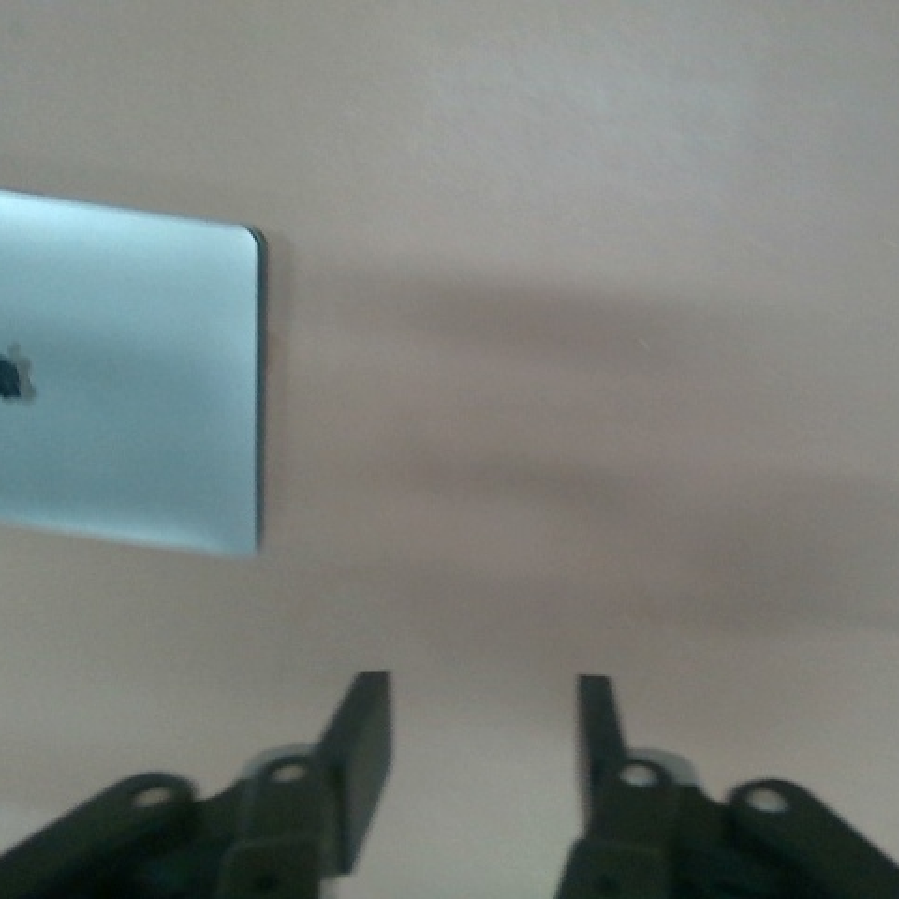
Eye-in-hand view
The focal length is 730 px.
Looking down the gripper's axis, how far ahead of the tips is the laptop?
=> About 11.4 in
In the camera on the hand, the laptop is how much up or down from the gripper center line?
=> Up: 3.0 in
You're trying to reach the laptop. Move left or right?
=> Left
